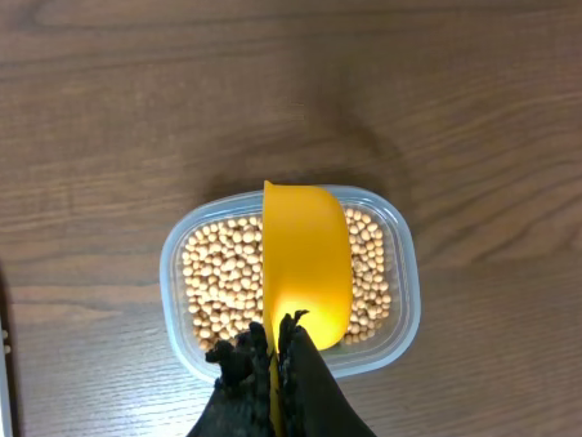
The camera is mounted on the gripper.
[request] Find the distance between the spot at pixel (262, 422) and the spot at pixel (532, 1). [mm]
[reply] 403 mm
[request] Compute the depth of the spot at pixel (112, 195) in camera coordinates. [mm]
[reply] 326 mm
[request] How far is the spot at pixel (112, 195) from the spot at pixel (533, 14) in mm?
[reply] 369 mm
[request] Which of the two, the spot at pixel (262, 422) or the spot at pixel (115, 312), is further from the camera?
[reply] the spot at pixel (115, 312)
